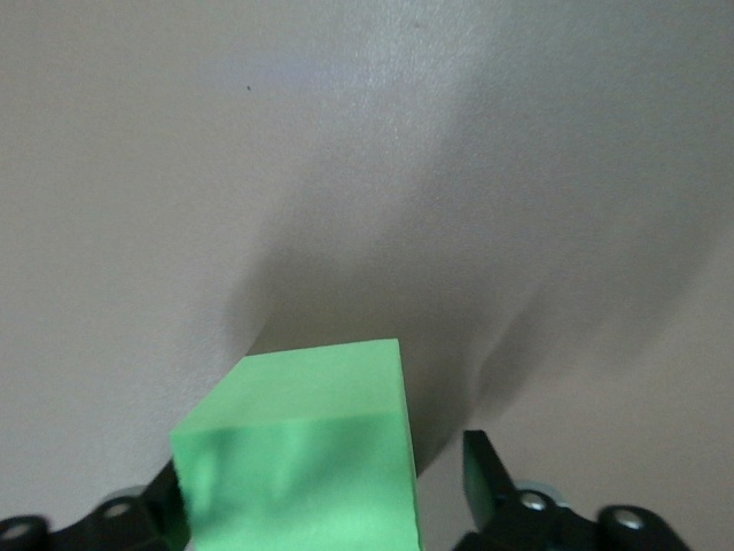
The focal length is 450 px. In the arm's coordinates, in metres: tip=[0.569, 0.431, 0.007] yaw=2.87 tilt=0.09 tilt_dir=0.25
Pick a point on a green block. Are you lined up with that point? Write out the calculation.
Green block: at (294, 456)
Spot straight below the gripper: (343, 428)
Offset right in the picture: about -0.003 m
Offset up in the picture: about 0.026 m, after correcting for the viewing angle (in raw pixels, the point is below the landing spot)
Picture right, in the arm's axes = (cos(yaw), sin(yaw)) = (cos(2.87), sin(2.87)) = (-0.963, 0.268)
Picture up, in the arm's axes = (-sin(yaw), cos(yaw)) = (-0.268, -0.963)
Move = offset right * picture right + offset up * picture up = -0.003 * (-0.963, 0.268) + 0.026 * (-0.268, -0.963) = (-0.004, -0.026) m
Target = tip + move = (0.569, 0.431) + (-0.004, -0.026) = (0.565, 0.405) m
Distance to move = sqrt((-0.004)^2 + (-0.026)^2) = 0.026 m
Lined up (within 0.02 m)? 0.026 >= 0.02, so no
